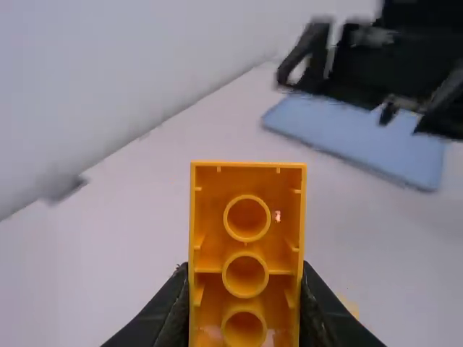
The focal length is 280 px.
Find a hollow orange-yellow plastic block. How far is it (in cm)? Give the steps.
Position in the image: (246, 249)
Opposite edges: (189, 253), (303, 256)
Apparent size = √((303 − 189)² + (256 − 253)²) = 114 px
True size ≈ 3.0 cm
Distance from the camera = focal length × true size / apparent size = 280 × 3.0 / 114 = 7.4 cm
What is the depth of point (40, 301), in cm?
32.0
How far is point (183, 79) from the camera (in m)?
0.67
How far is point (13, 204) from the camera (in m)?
0.42
